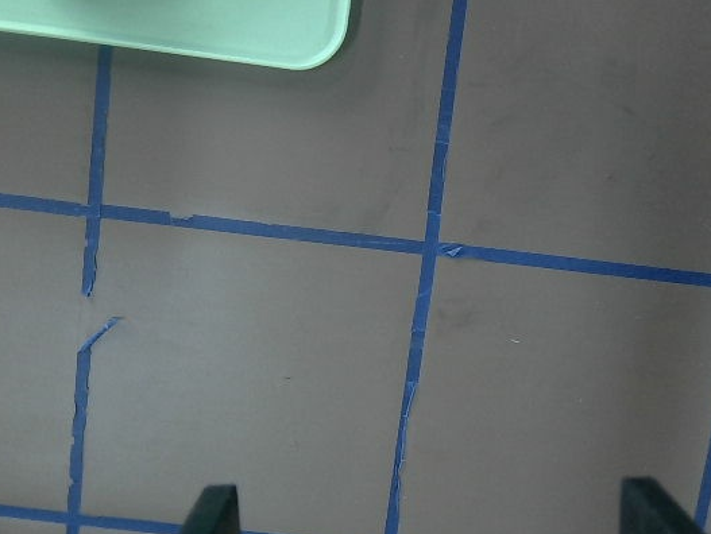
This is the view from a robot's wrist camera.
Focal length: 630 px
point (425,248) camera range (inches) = 18
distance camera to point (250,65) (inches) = 17
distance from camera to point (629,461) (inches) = 19
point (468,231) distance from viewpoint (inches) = 18
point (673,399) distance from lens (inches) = 18
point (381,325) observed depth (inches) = 18
